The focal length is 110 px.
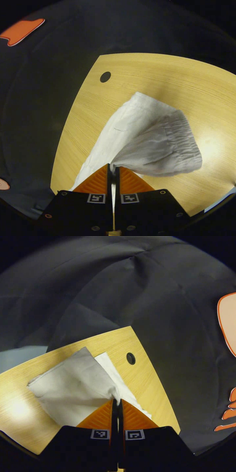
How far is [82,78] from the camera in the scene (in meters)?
0.480

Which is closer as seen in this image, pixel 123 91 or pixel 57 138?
pixel 123 91

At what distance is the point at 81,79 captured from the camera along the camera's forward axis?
1.576 ft

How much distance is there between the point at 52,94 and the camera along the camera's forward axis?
0.384m

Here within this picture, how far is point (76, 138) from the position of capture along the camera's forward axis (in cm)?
41.3

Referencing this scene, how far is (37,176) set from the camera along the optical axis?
412mm

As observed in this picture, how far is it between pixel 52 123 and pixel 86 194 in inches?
18.87

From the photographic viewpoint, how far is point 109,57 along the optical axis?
433mm

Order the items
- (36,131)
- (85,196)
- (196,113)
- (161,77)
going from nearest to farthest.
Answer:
1. (85,196)
2. (196,113)
3. (161,77)
4. (36,131)

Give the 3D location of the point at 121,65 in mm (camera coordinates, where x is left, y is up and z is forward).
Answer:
(-17, 241, 372)

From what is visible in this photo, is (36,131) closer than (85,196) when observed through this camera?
No

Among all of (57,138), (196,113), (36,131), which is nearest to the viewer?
(196,113)

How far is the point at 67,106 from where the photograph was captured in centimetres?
47.7

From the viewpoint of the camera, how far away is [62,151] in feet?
1.507

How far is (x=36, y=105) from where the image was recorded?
1.109 ft

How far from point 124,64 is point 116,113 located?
23.1 cm

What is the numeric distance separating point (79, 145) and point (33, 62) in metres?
0.430

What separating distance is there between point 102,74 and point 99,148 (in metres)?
0.345

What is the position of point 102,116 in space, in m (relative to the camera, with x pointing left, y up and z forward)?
(0.053, 0.006, 0.354)

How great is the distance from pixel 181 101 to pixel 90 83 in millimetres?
384

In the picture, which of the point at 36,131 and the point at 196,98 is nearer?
the point at 196,98

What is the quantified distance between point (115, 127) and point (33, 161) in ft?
1.675

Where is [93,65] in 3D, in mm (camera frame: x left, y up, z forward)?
(126, 323, 489)
